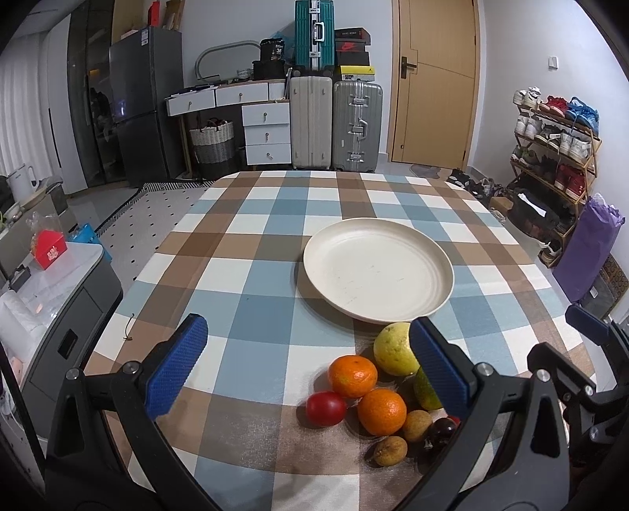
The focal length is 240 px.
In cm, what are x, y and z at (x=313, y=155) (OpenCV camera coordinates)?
(4.5, -66.8, 170.7)

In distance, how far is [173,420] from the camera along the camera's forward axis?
0.494ft

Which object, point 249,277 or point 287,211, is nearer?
point 249,277

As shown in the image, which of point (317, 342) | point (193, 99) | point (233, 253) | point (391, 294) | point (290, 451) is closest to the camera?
point (290, 451)

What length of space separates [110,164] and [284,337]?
2731 millimetres

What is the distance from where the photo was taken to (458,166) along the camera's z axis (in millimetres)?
2133

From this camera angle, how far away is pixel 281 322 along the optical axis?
0.825ft

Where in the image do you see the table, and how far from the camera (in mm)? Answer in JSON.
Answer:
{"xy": [251, 220], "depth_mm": 422}

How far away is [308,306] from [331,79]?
1670 mm

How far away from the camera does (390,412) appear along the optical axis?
0.14 metres

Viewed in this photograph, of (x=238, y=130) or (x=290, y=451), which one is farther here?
(x=238, y=130)

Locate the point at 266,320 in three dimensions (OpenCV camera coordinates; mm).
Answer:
(-45, 81, 252)

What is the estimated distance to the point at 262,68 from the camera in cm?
136.0

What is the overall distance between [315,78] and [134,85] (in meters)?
1.47

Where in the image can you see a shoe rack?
[554, 157]

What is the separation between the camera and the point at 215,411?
16.5 cm

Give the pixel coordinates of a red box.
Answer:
[48, 248]

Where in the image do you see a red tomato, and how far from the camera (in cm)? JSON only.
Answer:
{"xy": [326, 408], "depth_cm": 15.4}

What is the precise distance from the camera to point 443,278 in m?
0.28

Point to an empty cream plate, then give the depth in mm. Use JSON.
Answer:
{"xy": [377, 269], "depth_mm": 312}

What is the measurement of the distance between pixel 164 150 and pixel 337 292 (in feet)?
6.59

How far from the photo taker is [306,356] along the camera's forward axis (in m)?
0.22
